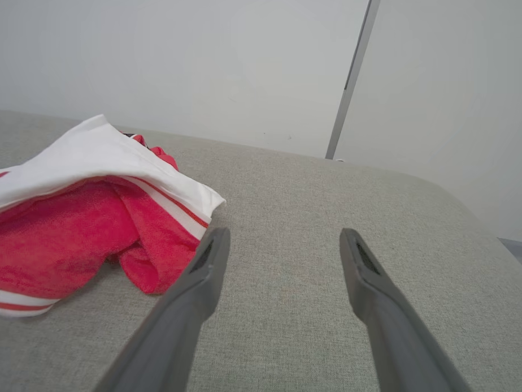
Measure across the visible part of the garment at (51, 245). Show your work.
Actual span ≈ 14.1 cm
Edge pixels: (11, 315), (118, 131)
Span in pixels = sqrt((118 - 11)^2 + (315 - 131)^2) = 213 px
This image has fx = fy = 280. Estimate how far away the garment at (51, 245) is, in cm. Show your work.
Distance = focal length * actual span / span in pixels = 280 * 14.1 / 213 = 18.5 cm
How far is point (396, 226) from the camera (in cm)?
33.5
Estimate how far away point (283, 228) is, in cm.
28.7
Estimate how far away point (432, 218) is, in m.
0.378
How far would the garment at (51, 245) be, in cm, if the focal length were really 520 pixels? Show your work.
Distance = focal length * actual span / span in pixels = 520 * 14.1 / 213 = 34.4 cm
